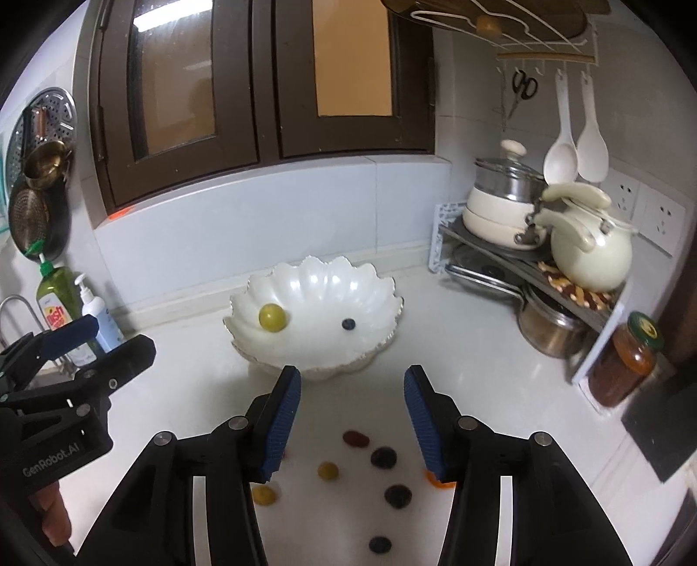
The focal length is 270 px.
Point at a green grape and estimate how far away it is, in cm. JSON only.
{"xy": [272, 319], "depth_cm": 42.5}
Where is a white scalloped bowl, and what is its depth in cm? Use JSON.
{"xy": [374, 283], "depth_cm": 47.6}
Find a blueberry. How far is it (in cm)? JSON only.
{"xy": [347, 323], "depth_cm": 43.7}
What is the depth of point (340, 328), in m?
0.448
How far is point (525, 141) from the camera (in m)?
0.367
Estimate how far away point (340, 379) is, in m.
0.373
